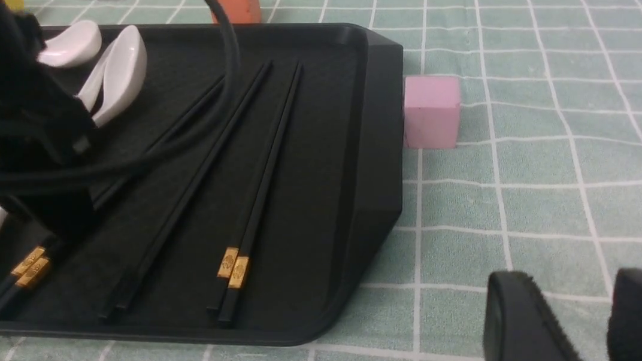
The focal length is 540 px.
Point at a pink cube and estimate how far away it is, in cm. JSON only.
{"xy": [432, 110], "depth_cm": 35.1}
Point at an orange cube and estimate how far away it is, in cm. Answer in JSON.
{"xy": [235, 0], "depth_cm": 48.2}
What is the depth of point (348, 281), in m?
0.27
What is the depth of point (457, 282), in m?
0.28
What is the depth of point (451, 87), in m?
0.36
